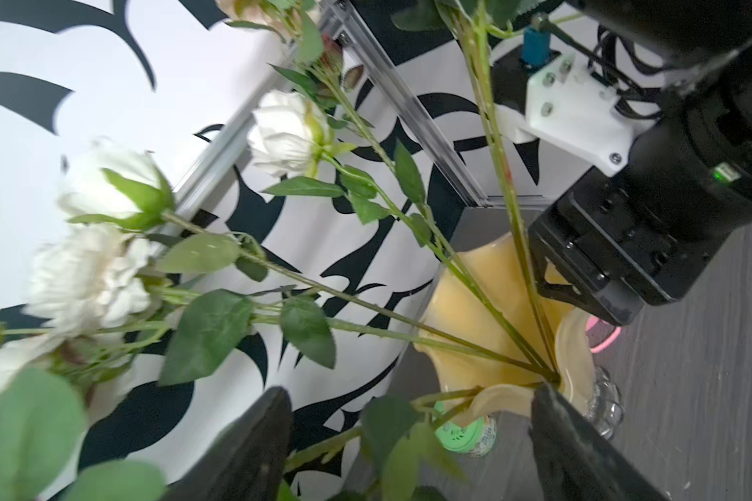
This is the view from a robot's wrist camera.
Query: Is the gripper to the left of the vase in the image? Write 1 for yes and 0 for no.
Result: 1
Query: What's the distance from my viewpoint to the vase?
Result: Approximately 310 millimeters.
Query: In 3D, how far are the fingertips from the green-lidded jar?
Result: The green-lidded jar is 357 millimeters away.
